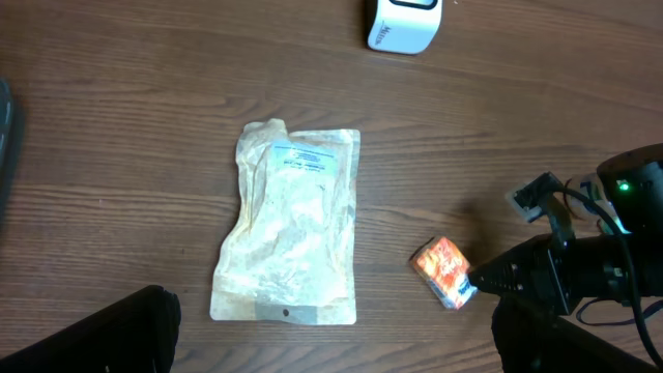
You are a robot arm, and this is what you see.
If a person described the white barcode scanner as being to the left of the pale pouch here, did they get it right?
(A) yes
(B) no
(B)
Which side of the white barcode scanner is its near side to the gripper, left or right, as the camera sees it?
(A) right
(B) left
(B)
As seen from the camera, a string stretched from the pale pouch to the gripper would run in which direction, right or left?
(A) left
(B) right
(B)
